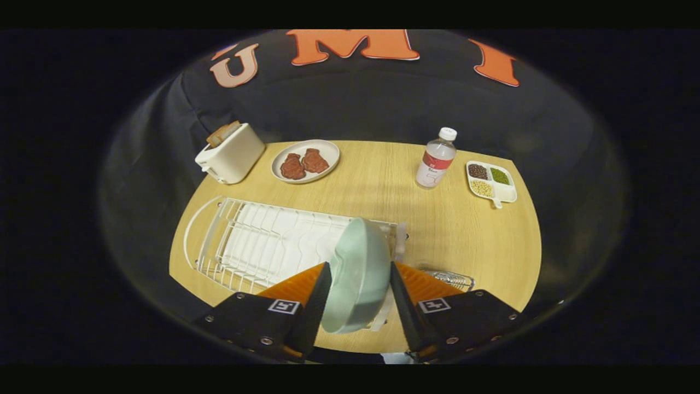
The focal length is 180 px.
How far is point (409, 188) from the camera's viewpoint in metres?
0.41

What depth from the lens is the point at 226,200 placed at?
0.36 meters

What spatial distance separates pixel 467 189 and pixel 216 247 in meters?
0.68

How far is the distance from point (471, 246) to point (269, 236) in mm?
446

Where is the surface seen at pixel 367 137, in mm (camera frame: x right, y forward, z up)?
(41, 553, 254)

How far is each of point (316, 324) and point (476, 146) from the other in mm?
647

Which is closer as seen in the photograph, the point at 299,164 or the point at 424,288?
the point at 424,288

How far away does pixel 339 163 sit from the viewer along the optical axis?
1.546 ft

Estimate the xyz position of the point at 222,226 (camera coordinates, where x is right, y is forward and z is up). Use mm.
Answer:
(-363, 388, -71)

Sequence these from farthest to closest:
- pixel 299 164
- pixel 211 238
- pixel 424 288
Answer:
pixel 299 164 > pixel 211 238 > pixel 424 288

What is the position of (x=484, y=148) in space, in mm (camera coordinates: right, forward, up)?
(433, 460, 216)

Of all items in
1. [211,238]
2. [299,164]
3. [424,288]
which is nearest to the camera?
[424,288]

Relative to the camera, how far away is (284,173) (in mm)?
448

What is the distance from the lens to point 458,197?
1.256 feet

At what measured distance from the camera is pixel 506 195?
1.160 ft

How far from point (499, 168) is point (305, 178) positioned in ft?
1.83

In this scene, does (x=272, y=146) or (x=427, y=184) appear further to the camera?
(x=272, y=146)

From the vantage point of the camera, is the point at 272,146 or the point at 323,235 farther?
the point at 272,146

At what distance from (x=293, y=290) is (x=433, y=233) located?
1.049ft

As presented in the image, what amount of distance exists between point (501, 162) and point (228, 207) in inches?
33.53

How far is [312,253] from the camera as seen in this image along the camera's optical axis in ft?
1.11

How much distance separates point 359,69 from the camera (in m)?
0.36

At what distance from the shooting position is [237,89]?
17.63 inches
